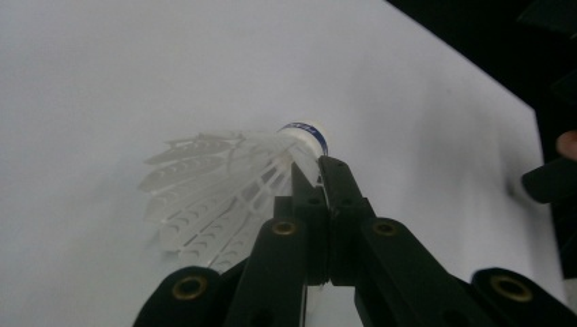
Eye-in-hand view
Query: Pixel column 46, row 36 vs pixel column 78, row 156: how much deeper into the scene is the first?
Result: From the camera, pixel column 46, row 36 is more distant than pixel column 78, row 156 by 21 mm.
Query: Pixel column 399, row 53 vs pixel column 128, row 274: how much deeper into the scene is the first?
Result: From the camera, pixel column 399, row 53 is more distant than pixel column 128, row 274 by 164 mm.
Query: Pixel column 550, row 217 vs pixel column 400, row 176: how much deeper into the scene is the first?
Result: From the camera, pixel column 550, row 217 is more distant than pixel column 400, row 176 by 46 mm.
